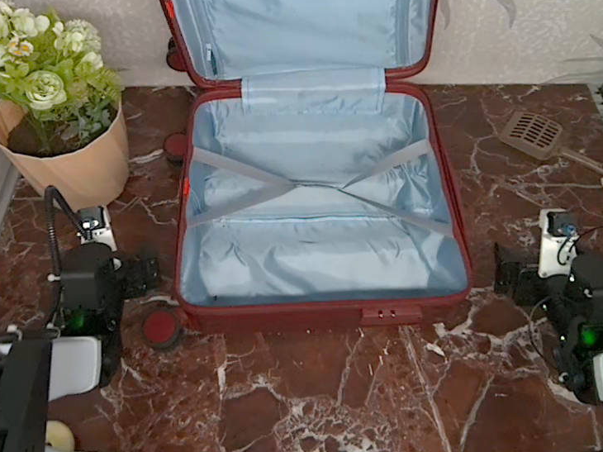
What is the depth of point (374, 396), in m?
0.85
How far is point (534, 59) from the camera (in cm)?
123.1
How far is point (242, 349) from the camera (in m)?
0.90
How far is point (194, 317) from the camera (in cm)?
85.3
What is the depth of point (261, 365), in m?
0.88
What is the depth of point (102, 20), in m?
1.14
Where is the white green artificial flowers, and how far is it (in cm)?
(82, 94), 96.6 cm
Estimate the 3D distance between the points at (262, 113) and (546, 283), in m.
0.55
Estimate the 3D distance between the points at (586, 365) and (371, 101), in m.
0.56
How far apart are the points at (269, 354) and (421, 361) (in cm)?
22.2
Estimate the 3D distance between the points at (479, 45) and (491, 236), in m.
0.39
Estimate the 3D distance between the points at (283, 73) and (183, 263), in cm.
38.6
